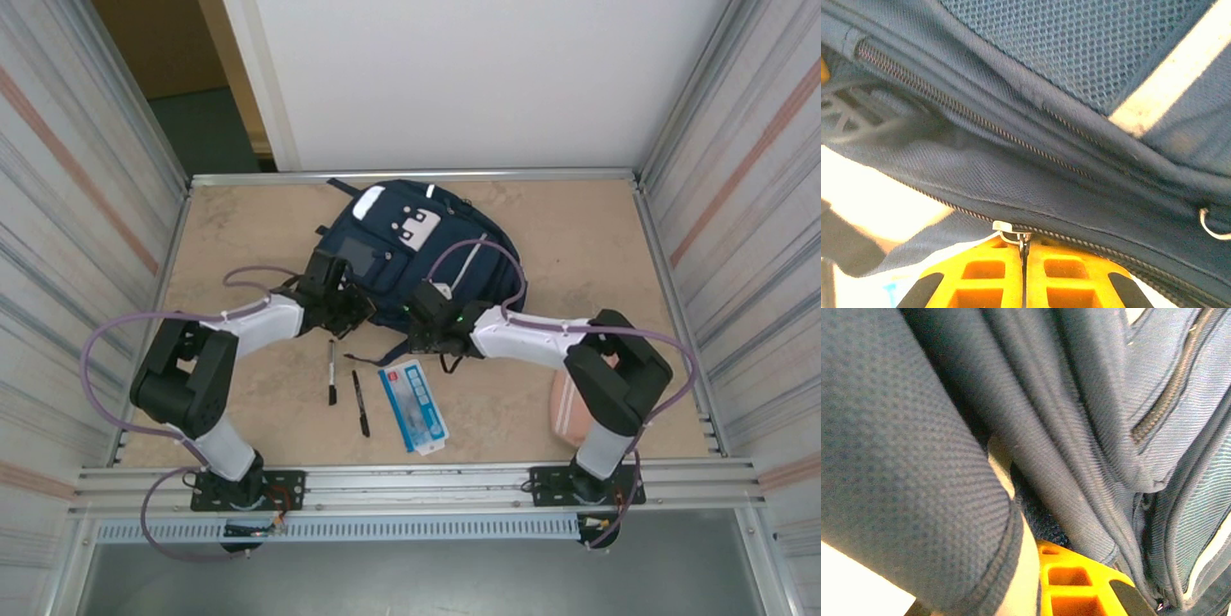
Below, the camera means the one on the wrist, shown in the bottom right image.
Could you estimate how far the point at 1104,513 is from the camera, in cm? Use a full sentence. From the lens, the point at 1104,513 is about 9.3 cm away.
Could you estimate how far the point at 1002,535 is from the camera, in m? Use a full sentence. The point at 1002,535 appears at a camera distance of 0.056 m.
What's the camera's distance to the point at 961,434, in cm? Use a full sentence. The estimated depth of the point at 961,434 from the camera is 5.4 cm.
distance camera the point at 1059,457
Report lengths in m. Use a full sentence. From where the picture was taken, the point at 1059,457 is about 0.079 m away.
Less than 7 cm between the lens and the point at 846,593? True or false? False
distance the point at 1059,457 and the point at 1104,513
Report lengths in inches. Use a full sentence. In the real scene, the point at 1059,457 and the point at 1104,513 are separated by 1.2 in, point to point.
